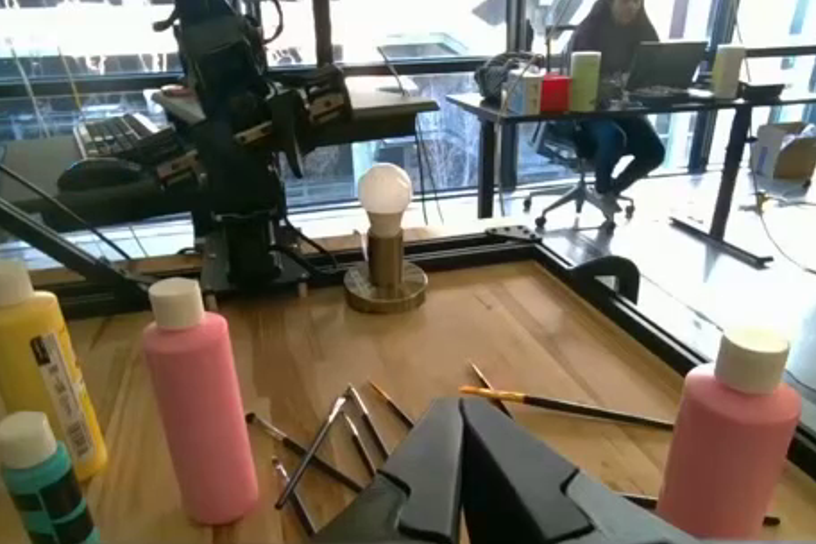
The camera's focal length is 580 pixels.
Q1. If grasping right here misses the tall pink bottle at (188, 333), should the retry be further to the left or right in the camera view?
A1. left

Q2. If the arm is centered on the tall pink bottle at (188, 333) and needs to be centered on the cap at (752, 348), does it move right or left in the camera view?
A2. right

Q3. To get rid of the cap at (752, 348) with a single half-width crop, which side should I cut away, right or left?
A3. right

